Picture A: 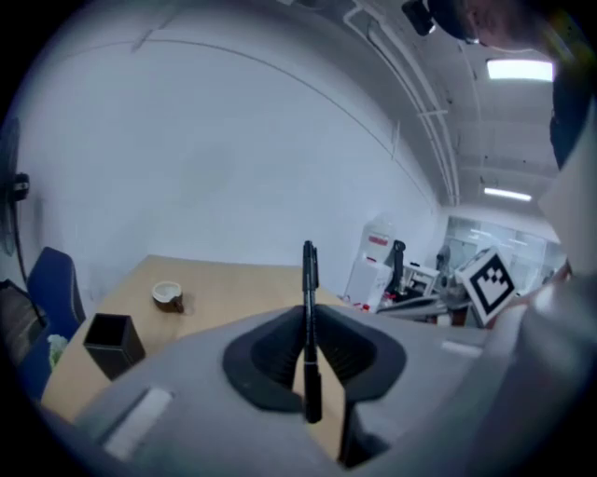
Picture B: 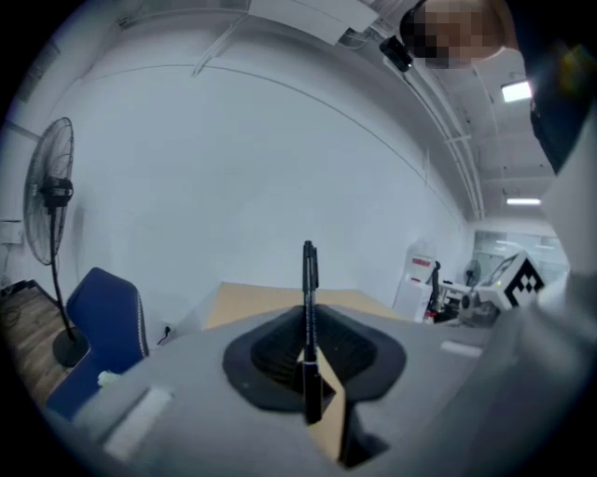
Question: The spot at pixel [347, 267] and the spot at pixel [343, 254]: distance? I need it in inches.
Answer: 4.4

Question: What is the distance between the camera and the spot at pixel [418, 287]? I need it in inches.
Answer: 45.3

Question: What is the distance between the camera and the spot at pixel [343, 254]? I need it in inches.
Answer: 39.5

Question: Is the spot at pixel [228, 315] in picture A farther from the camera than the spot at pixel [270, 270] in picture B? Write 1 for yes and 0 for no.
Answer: 0

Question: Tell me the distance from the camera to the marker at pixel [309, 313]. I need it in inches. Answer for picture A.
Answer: 3.8

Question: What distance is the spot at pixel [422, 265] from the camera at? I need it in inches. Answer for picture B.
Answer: 47.7

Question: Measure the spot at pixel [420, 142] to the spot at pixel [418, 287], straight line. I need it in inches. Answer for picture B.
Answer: 79.1

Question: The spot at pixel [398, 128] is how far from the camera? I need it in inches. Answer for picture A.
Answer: 54.2

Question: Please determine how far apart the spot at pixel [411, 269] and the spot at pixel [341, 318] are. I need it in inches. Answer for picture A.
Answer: 114.5

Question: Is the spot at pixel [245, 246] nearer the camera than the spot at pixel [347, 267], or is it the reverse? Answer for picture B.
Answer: spot at pixel [245, 246]

